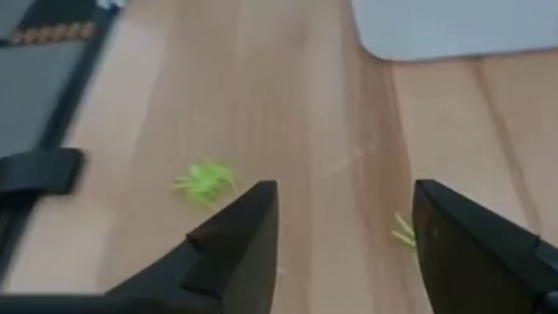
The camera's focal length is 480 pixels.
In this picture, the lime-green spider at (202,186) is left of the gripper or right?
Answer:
left
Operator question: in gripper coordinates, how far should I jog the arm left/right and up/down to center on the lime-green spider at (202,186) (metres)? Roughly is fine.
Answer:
0.05 left, then 0.06 down
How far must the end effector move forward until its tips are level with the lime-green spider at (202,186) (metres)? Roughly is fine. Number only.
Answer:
0.11
